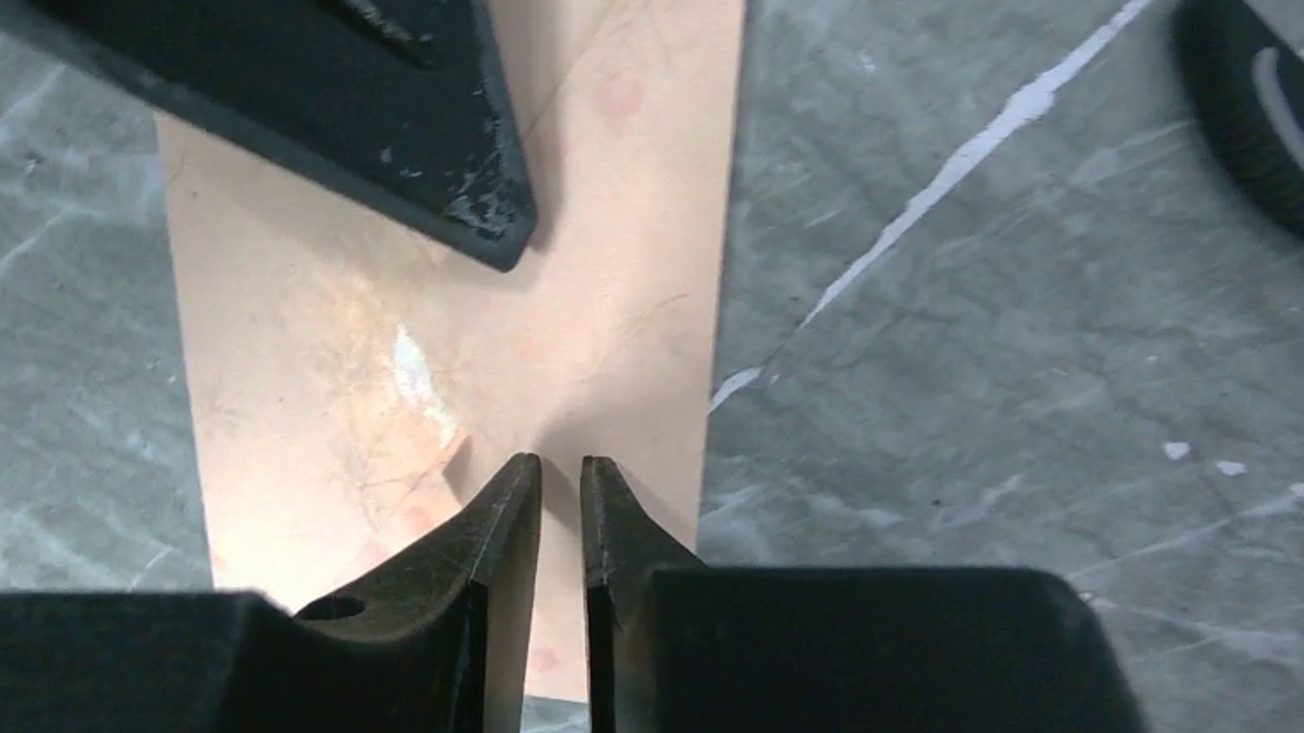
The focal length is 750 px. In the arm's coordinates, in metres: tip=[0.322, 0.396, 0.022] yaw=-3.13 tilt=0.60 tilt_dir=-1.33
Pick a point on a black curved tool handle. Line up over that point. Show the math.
Black curved tool handle: at (1241, 67)
Going straight down, the gripper lands at: (569, 454)
Offset right in the image ≈ 0.107 m
Offset up in the image ≈ 0.074 m
Image right, in the arm's axes = (cos(yaw), sin(yaw)) = (cos(-3.13), sin(-3.13)) = (-1.000, -0.012)
Image up, in the arm's axes = (-sin(yaw), cos(yaw)) = (0.012, -1.000)
Move = offset right * image right + offset up * image up = 0.107 * (-1.000, -0.012) + 0.074 * (0.012, -1.000) = (-0.106, -0.075) m
Goal = tip + move = (0.322, 0.396) + (-0.106, -0.075) = (0.216, 0.321) m
Length of the move = sqrt((-0.106)^2 + (-0.075)^2) = 0.130 m
Lined up before the move (within 0.02 m)? 0.130 >= 0.02, so no
